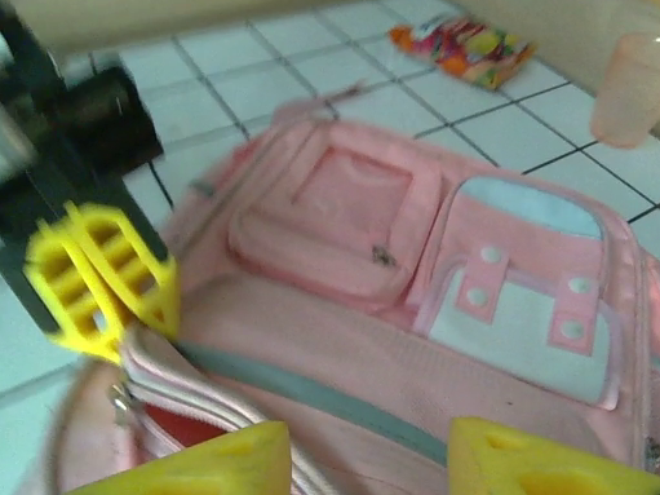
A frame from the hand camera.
Give the depth of the spot at column 155, row 261 relative to the camera.
20.1 centimetres

does the spot at column 199, row 294 exceed 11 centimetres in distance from the camera
Yes or no?
yes

What distance separates the spot at column 466, row 362 from the spot at column 549, row 14?
57.7 centimetres

Could you estimate how much farther the spot at column 466, row 362 is from the camera than the spot at column 116, row 409?
8.1 centimetres

the depth at the spot at column 144, row 189?
46.8 centimetres

